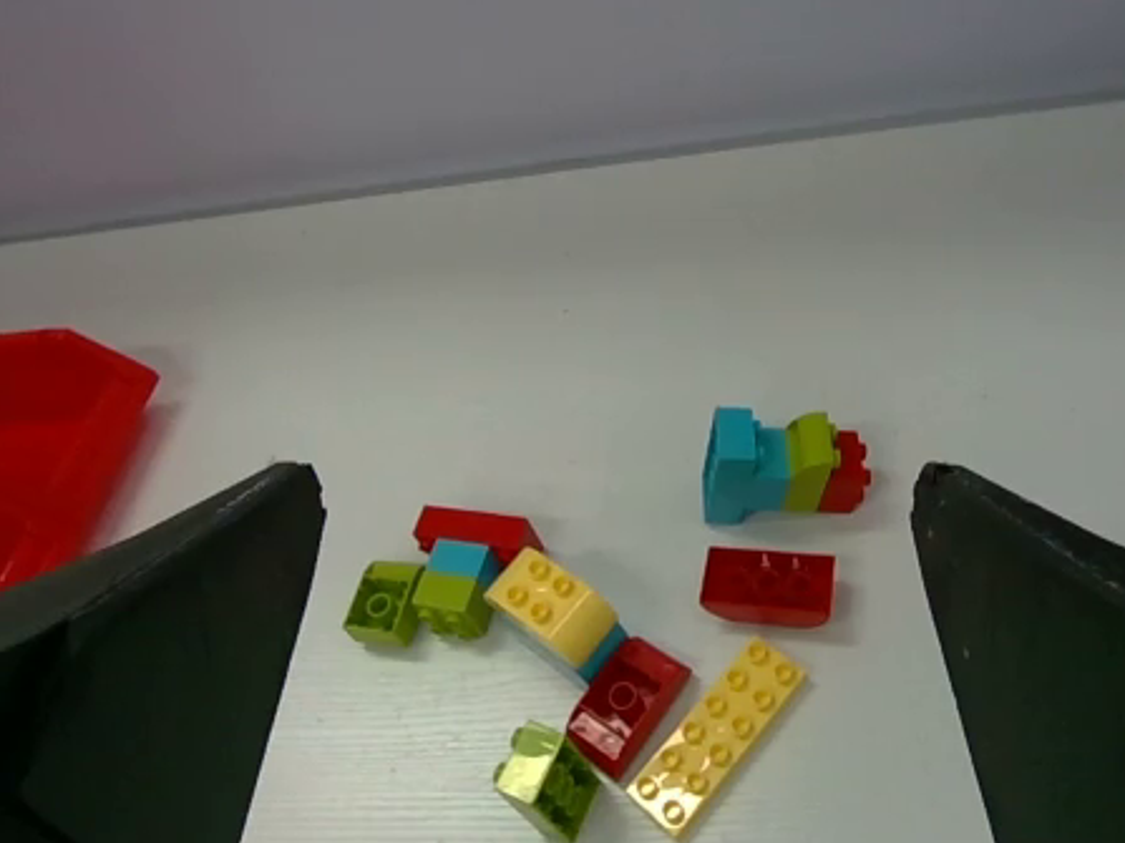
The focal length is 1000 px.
If a laser dot intended for the lime green brick @ (381,615) fell on the yellow square brick @ (688,771), would the dot be off to the left or right of where it should be? right
After the wrist spins the camera 360 degrees about its viewing axis, where does the lime green brick @ (381,615) appear, right or left? left
